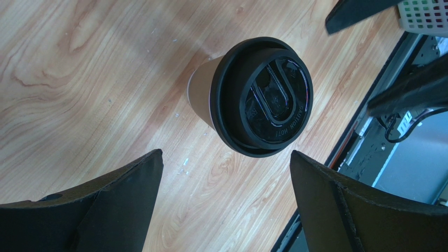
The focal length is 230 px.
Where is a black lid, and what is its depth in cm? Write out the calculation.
Position in the image: (261, 88)
Endpoints: (261, 37), (261, 156)
Apparent span = 156 − 37 = 119 px
True span ≈ 8.6 cm
Distance = focal length × true span ÷ apparent span = 230 × 8.6 ÷ 119 = 16.6 cm
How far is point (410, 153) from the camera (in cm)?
50.1
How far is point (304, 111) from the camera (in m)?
0.174
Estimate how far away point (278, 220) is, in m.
0.352
